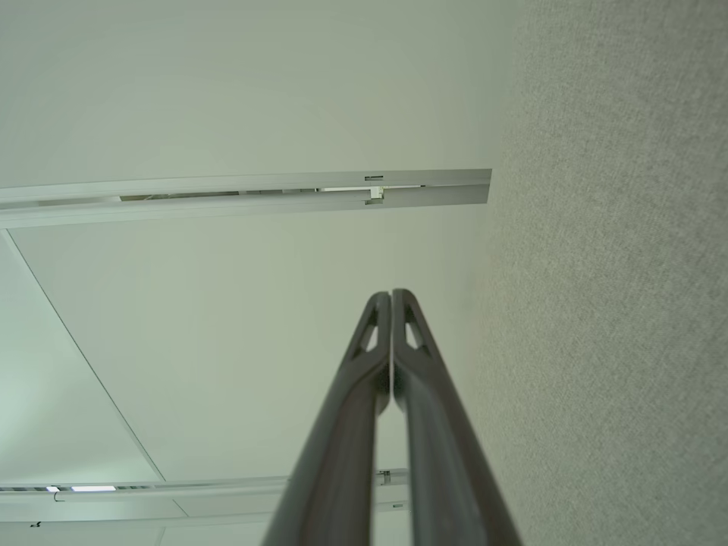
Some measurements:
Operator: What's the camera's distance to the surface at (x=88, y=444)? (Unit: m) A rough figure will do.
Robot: 1.15 m.
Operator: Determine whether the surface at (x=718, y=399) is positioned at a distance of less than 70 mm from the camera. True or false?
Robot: false
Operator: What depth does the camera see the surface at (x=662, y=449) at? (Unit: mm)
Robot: I'd say 161 mm.
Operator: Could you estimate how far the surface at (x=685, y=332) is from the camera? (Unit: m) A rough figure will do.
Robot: The camera is 0.15 m from the surface at (x=685, y=332).
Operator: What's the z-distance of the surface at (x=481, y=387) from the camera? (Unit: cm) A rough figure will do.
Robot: It's about 43 cm away.
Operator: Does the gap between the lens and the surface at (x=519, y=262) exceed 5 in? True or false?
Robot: true
